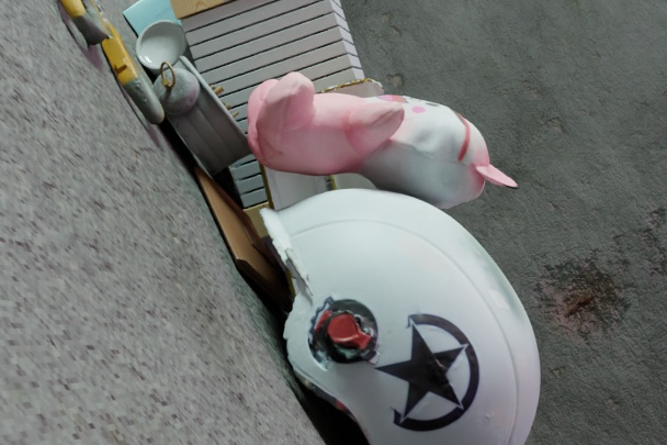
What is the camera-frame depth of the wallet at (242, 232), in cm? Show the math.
Opposite edges: (194, 166), (286, 312)
Real size across the view ≈ 14.1 cm
Size in the image = √((286 − 194)² + (312 − 166)²) = 173 px
Focal length ≈ 1010 px
Depth = focal length × real size ÷ size in the image = 1010 × 14.1 ÷ 173 = 82.3 cm
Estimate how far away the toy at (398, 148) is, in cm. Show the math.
Opposite edges: (248, 122), (516, 184)
Real size across the view ≈ 22.5 cm
Size in the image = √((516 − 248)² + (184 − 122)²) = 275 px
Depth = focal length × real size ÷ size in the image = 1010 × 22.5 ÷ 275 = 82.6 cm
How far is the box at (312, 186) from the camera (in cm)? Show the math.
Opposite edges: (383, 89), (260, 245)
Real size across the view ≈ 17.9 cm
Size in the image = √((383 − 260)² + (245 − 89)²) = 199 px
Depth = focal length × real size ÷ size in the image = 1010 × 17.9 ÷ 199 = 90.8 cm
